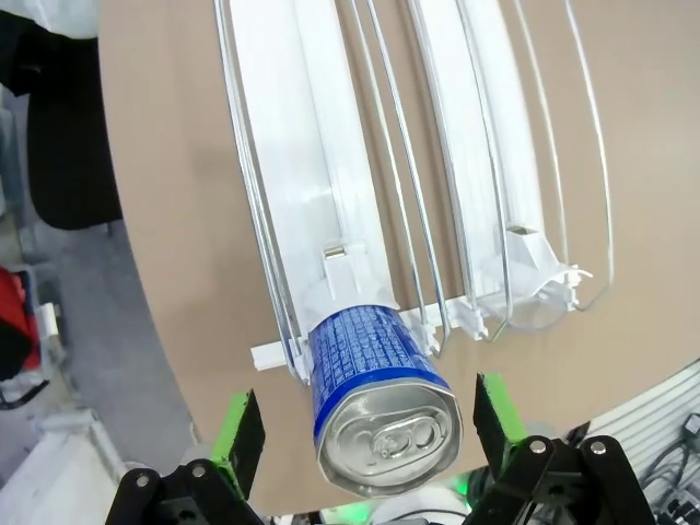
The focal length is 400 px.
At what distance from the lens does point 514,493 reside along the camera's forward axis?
0.075 m

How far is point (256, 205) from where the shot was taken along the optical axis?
23.8 cm

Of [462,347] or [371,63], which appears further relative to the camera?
[462,347]

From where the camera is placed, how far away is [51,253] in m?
1.028

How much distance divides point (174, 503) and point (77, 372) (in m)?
1.410

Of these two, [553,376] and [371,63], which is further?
[553,376]

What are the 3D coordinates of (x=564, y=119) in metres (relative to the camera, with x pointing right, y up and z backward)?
(0.159, 0.111, -0.251)

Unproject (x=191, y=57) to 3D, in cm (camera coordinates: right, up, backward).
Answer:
(-10.0, 13.4, -21.3)

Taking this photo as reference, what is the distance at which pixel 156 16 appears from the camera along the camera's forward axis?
0.665 ft

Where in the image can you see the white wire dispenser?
[329,165]

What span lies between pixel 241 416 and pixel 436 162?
194mm

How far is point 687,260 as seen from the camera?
0.295 metres

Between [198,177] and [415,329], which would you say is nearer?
[198,177]

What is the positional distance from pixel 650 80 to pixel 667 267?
6.88 inches

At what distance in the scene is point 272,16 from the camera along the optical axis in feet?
0.689

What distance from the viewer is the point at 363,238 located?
0.799 feet

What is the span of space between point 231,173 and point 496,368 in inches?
9.30

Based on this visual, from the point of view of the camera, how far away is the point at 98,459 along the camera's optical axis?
1.151 m
